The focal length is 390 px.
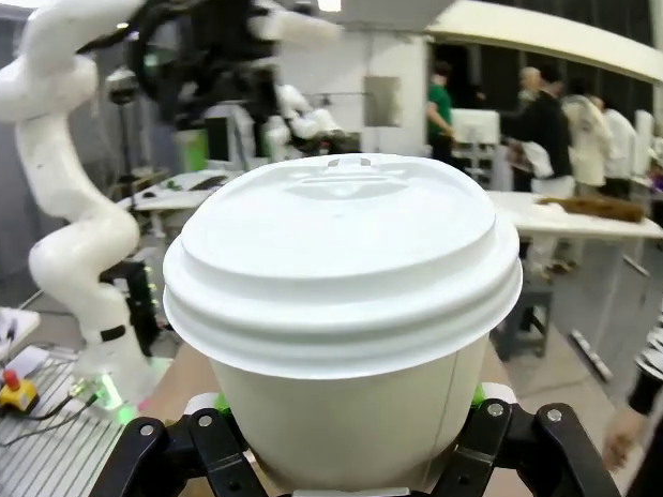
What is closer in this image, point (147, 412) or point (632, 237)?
point (147, 412)

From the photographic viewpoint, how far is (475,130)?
15.091ft

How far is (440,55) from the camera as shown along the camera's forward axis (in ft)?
19.348

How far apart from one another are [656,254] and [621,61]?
185.71 inches

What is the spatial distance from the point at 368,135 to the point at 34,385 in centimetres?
621.2

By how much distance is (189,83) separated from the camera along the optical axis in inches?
12.56

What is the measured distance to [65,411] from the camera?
0.663 m

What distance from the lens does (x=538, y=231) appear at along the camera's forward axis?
4.694ft

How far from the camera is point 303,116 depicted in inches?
86.17

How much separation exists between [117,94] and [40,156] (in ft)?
5.130

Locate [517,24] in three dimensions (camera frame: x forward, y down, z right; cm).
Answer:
(544.7, -391.0, 323.6)

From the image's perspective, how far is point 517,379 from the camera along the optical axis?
1.787 m

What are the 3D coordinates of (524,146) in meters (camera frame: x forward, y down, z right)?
(2.619, -0.773, 1.446)

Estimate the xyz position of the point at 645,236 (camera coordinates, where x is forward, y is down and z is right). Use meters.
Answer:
(1.363, -0.064, 1.426)

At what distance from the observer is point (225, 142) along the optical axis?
2.896 metres

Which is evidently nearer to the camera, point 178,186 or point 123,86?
point 123,86

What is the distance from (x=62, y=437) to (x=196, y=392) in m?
0.369

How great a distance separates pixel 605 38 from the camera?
532.3 centimetres

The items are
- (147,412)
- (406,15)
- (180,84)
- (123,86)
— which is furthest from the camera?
(406,15)

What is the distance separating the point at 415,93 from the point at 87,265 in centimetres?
641.2

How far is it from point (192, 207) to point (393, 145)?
494.9cm

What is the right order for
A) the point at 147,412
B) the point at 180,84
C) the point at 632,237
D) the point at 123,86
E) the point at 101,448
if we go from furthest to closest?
the point at 123,86
the point at 632,237
the point at 101,448
the point at 147,412
the point at 180,84

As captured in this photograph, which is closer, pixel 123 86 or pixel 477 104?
pixel 123 86
